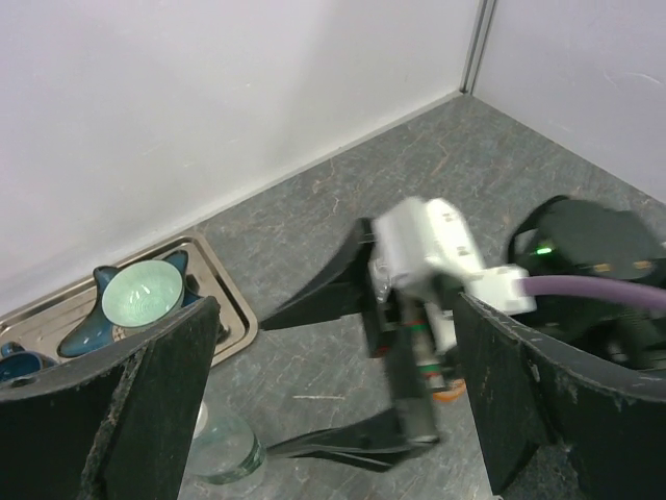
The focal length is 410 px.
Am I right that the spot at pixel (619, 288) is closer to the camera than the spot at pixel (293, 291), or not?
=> Yes.
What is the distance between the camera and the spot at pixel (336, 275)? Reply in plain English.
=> The z-distance from the camera to the spot at pixel (336, 275) is 26.8 cm.
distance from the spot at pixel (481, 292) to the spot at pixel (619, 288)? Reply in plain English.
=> The real-world distance between the spot at pixel (481, 292) and the spot at pixel (619, 288) is approximately 5.6 cm.
